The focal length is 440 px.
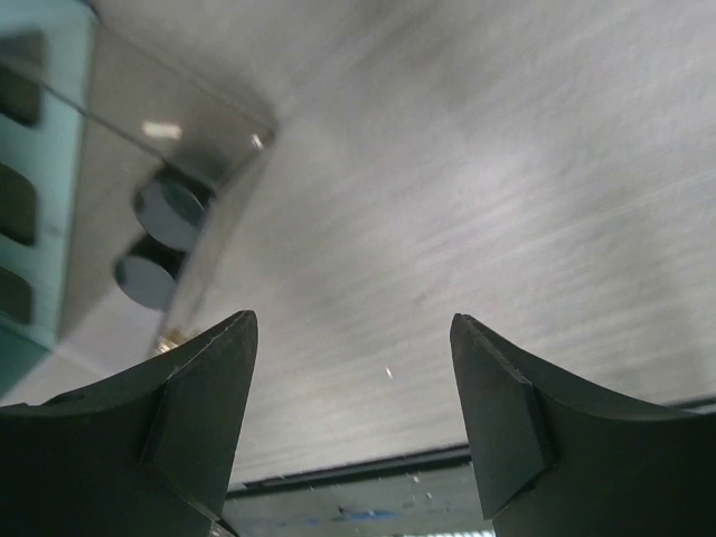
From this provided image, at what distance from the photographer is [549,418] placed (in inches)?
2.87

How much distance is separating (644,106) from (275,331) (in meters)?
0.263

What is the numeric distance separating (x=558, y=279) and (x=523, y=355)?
0.537 feet

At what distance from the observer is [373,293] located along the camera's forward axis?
0.286 m

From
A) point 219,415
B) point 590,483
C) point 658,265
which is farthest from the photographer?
point 658,265

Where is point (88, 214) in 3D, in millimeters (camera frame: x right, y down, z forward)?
(-187, -37, 300)

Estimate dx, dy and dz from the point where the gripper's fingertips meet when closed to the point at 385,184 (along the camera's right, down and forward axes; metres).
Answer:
(0.017, -0.063, 0.088)

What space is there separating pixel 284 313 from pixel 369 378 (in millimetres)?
84

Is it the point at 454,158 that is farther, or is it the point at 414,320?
the point at 414,320

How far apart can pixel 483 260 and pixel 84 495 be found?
0.223 meters

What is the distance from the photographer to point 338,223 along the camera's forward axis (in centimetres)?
25.9

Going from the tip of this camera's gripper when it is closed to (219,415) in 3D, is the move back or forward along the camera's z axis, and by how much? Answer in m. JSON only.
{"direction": "back", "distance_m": 0.039}

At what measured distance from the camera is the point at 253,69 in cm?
21.6

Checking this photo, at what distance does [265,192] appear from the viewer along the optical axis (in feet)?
0.846

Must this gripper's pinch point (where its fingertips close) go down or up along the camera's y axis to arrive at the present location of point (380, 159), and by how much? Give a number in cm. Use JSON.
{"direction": "up", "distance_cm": 7.5}

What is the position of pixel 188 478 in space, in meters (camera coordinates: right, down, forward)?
(-0.036, 0.044, 0.091)

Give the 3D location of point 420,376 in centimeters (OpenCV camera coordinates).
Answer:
(4.5, 8.0, 32.4)

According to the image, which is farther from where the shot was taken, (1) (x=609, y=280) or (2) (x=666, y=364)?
(2) (x=666, y=364)

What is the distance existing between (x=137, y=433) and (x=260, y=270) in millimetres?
229

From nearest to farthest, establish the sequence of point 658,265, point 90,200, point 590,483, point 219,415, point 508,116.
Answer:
point 590,483 < point 219,415 < point 508,116 < point 658,265 < point 90,200

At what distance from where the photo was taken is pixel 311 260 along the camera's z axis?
280 millimetres

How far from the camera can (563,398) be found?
0.075m

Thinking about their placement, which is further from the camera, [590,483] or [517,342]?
[517,342]

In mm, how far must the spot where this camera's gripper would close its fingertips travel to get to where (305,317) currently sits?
168

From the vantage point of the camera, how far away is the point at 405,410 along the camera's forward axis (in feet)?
1.155

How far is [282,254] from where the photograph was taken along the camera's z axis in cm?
28.3

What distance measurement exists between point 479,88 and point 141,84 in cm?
17.6
